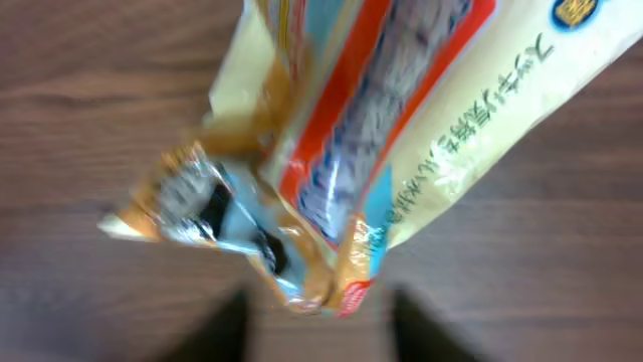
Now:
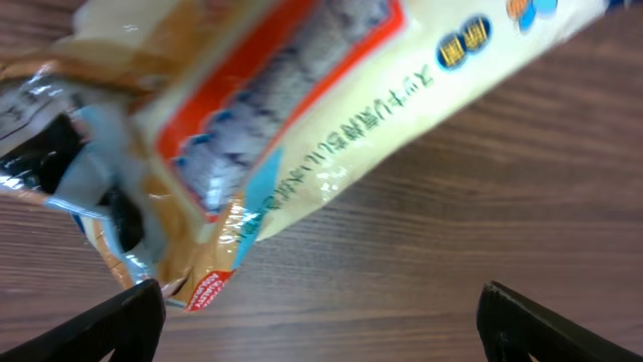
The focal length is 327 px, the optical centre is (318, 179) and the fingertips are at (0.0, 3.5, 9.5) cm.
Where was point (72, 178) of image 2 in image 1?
[231, 226]
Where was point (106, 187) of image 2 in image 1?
[254, 228]
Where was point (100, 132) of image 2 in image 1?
[240, 188]
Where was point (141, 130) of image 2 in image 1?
[266, 181]
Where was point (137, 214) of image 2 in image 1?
[278, 246]
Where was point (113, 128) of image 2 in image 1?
[247, 183]
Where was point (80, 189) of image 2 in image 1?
[238, 233]
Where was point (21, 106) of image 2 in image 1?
[192, 179]
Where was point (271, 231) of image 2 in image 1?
[400, 239]
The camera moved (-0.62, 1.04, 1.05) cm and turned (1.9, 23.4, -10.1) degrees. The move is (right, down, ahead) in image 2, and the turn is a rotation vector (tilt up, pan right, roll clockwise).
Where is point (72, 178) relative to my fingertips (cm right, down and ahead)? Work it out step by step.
Same point in image 1: (231, 226)
Lens distortion: small
Corrected for the turn = (231, 226) rotated by (-1.9, -23.4, 10.1) degrees = (49, 216)
Shift in y = 216 − 178 = 38 px
Pixels from centre = 216 − 179 = 37 px
Depth = (focal length × move down − pixels from centre × move ahead) / shift = (327 × 1.04 − 37 × 1.05) / 38 = (340.08 − 38.85) / 38 = 301.23 / 38 = 7.9 cm
Right of the camera = (x − centre x) × depth / focal length = (72 − 318) × 7.9 / 327 = -5.9 cm
Down from the camera = (y − centre y) × depth / focal length = (178 − 179) × 7.9 / 327 = 0.0 cm
Offset = (right, down, depth) − fingertips = (-5.9, 0.0, 7.9) − (0.0, 3.5, 9.5) = (-5.9, -3.5, -1.6) cm
Is that point where the fingertips would close? no
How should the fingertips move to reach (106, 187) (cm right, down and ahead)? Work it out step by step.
Same point in image 1: (254, 228)
Lens distortion: small
Corrected for the turn = (254, 228) rotated by (-1.9, -23.4, 10.1) degrees = (82, 222)
Shift in y = 222 − 187 = 35 px
Pixels from centre = 222 − 179 = 43 px
Depth = (focal length × move down − pixels from centre × move ahead) / shift = (327 × 1.04 − 43 × 1.05) / 35 = (340.08 − 45.15) / 35 = 294.93 / 35 = 8.4 cm
Right of the camera = (x − centre x) × depth / focal length = (106 − 318) × 8.4 / 327 = -5.4 cm
Down from the camera = (y − centre y) × depth / focal length = (187 − 179) × 8.4 / 327 = 0.2 cm
Offset = (right, down, depth) − fingertips = (-5.4, 0.2, 8.4) − (0.0, 3.5, 9.5) = (-5.4, -3.3, -1.1) cm
Is that point where the fingertips would close? no
